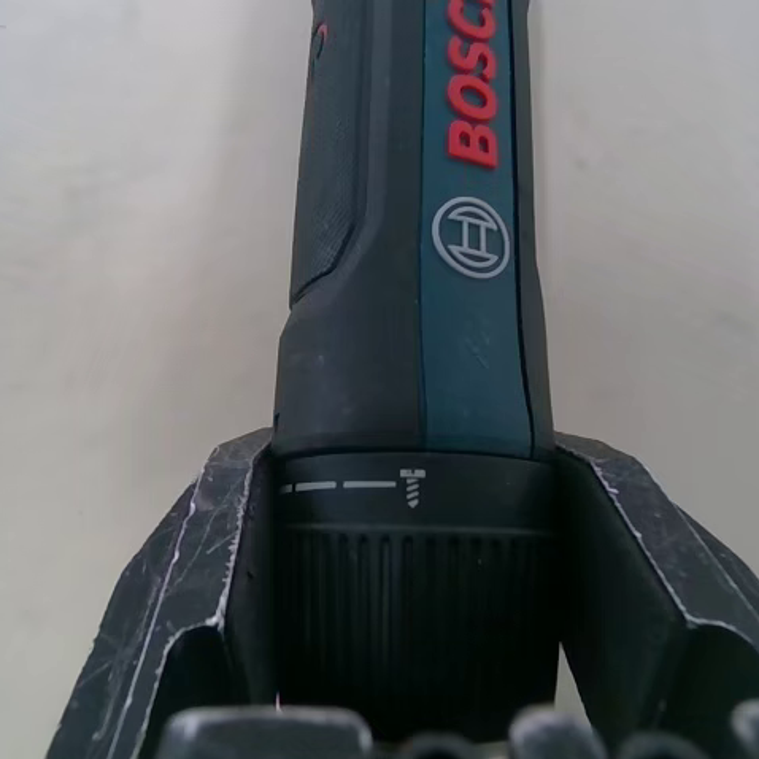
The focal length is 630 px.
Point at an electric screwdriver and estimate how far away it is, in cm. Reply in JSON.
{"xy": [413, 445], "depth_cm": 7.4}
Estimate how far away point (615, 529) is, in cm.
7.0
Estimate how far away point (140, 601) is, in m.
0.061
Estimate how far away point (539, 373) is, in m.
0.081
